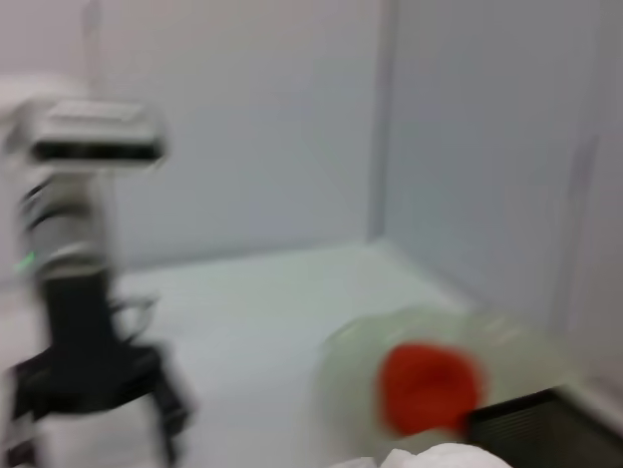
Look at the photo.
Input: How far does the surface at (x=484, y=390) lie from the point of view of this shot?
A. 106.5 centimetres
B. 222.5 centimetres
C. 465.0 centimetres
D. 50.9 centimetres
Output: D
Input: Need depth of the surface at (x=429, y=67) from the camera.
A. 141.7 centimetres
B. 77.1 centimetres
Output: B
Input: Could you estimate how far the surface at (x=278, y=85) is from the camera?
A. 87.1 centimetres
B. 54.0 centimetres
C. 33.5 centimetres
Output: A
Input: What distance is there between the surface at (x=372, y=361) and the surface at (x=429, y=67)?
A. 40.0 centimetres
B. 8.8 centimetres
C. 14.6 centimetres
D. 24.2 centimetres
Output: A
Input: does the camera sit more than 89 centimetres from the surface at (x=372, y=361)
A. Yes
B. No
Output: B
